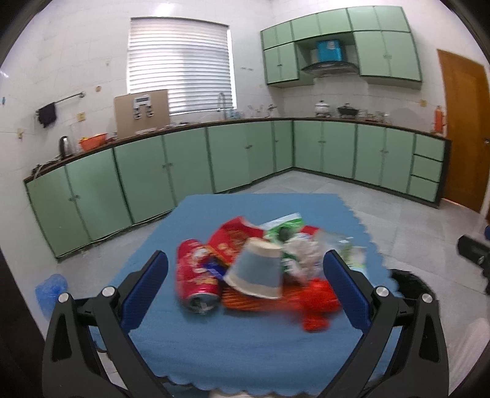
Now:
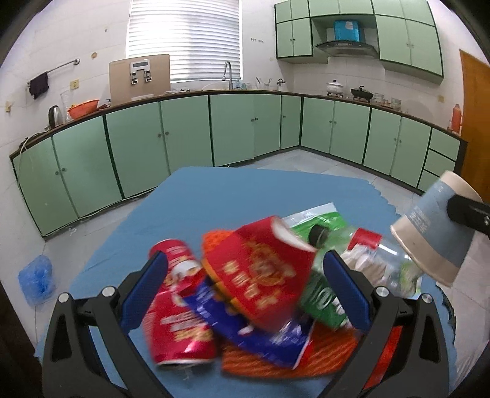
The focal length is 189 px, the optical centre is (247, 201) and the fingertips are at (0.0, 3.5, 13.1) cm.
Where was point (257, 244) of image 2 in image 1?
[234, 231]
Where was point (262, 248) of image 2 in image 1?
[238, 233]
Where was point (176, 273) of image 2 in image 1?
[195, 256]
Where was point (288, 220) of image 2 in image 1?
[264, 225]
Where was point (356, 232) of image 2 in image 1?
[303, 227]
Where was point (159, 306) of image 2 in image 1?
[184, 274]
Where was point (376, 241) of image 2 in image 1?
[315, 231]
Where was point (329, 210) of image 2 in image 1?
[294, 217]
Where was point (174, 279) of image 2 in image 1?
[194, 260]
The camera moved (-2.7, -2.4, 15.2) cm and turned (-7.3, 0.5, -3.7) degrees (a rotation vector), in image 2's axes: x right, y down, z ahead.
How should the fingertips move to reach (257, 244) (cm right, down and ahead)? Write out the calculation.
In image 1: (234, 231)
Lens distortion: small
Without the rotation = (234, 231) rotated by (7.3, -0.5, 3.7) degrees = (231, 206)
Parallax in y = 206 − 244 = -38 px
Pixels from centre = 206 − 201 = 5 px
Depth = (focal length × move down − pixels from centre × move ahead) / parallax = (189 × (-2.4) − 5 × 15.2) / (-38) = (-453.6 − 76) / (-38) = -529.6 / (-38) = 13.9 cm
Right of the camera ≈ 0.8 cm
Down from the camera ≈ 3.3 cm
From the fingertips = (right, down, depth) − fingertips = (0.8, 3.3, 13.9) − (0.0, 3.5, 13.1) = (0.8, -0.2, 0.8) cm
Between the fingers? maybe
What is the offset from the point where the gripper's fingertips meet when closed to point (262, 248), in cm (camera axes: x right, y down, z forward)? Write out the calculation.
In image 1: (238, 233)
Lens distortion: small
Without the rotation = (238, 233) rotated by (7.3, -0.5, 3.7) degrees = (235, 208)
Parallax in y = 208 − 248 = -40 px
Pixels from centre = 208 − 201 = 7 px
Depth = (focal length × move down − pixels from centre × move ahead) / parallax = (189 × (-2.4) − 7 × 15.2) / (-40) = (-453.6 − 106.4) / (-40) = -560 / (-40) = 14.0 cm
Right of the camera = (x − centre x) × depth / focal length = (262 − 247) × 14.0 / 189 = 1.1 cm
Down from the camera = (y − centre y) × depth / focal length = (248 − 201) × 14.0 / 189 = 3.5 cm
From the fingertips = (right, down, depth) − fingertips = (1.1, 3.5, 14.0) − (0.0, 3.5, 13.1) = (1.1, 0.0, 0.9) cm
Between the fingers? maybe
